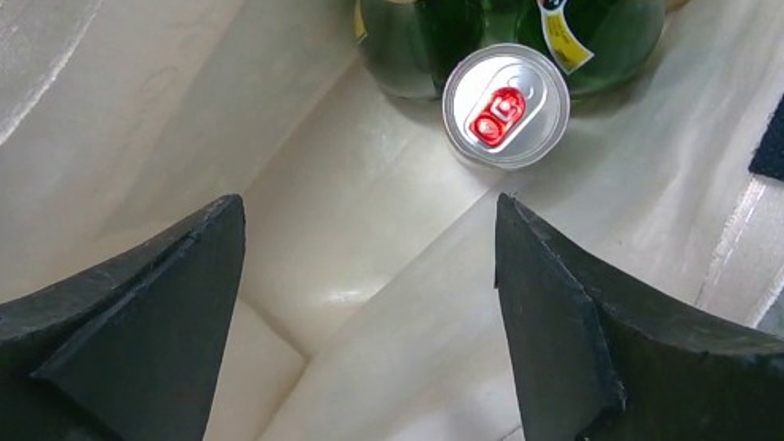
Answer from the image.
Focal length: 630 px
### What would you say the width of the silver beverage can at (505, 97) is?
2.0 inches

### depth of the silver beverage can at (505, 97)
10.1 inches

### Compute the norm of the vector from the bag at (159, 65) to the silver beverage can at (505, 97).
5.3 inches

